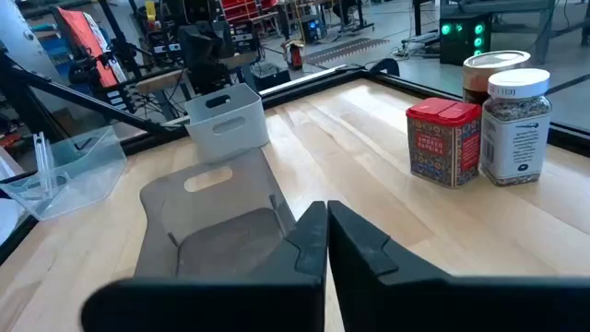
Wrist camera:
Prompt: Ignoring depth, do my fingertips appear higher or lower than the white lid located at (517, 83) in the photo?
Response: Lower

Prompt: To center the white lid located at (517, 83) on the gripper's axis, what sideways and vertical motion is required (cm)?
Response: Right 18.3 cm; up 3.2 cm

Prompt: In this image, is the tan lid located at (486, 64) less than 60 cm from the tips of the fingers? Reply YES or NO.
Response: YES

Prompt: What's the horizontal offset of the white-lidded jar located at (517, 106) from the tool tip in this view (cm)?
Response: Right 19.0 cm

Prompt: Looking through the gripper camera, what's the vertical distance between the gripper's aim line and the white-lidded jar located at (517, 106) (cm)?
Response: Up 1.2 cm

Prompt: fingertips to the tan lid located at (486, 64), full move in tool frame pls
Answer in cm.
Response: Right 18.4 cm; up 4.6 cm; forward 22.2 cm

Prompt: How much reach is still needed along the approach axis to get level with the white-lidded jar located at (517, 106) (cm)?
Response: 17.1 cm

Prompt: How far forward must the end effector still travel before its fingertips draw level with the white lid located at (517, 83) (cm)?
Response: 17.0 cm

